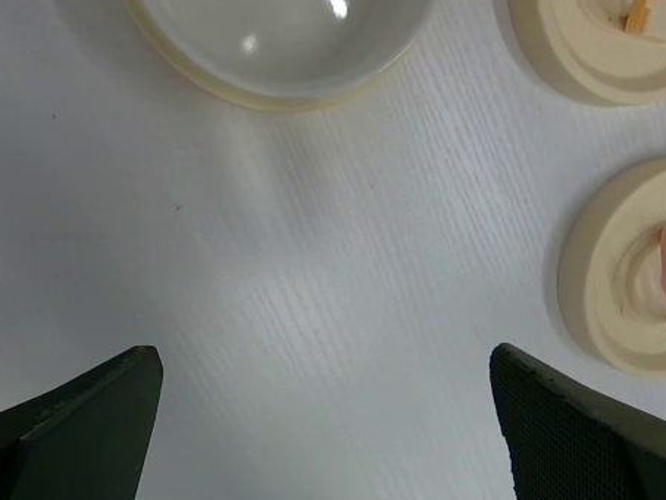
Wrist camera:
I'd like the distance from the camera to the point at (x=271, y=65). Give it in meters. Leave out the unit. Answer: 0.235
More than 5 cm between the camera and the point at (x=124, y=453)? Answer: yes
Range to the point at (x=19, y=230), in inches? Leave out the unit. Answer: 9.1
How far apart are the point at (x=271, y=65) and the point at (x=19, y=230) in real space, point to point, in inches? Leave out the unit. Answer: 4.8
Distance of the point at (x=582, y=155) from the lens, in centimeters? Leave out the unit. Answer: 28.7
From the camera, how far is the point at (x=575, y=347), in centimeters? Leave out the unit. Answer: 31.1
